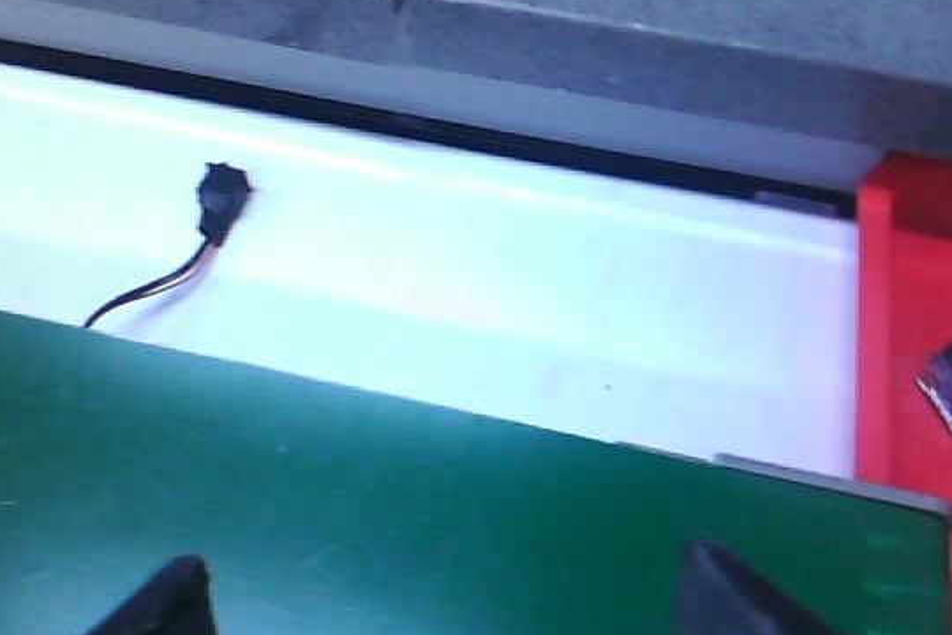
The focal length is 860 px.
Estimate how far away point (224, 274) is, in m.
0.40
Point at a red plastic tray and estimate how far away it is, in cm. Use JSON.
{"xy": [931, 214], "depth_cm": 38.9}
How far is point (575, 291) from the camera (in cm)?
39.3
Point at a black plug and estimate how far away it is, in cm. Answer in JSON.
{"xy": [223, 191], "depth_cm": 40.5}
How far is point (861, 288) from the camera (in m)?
0.36
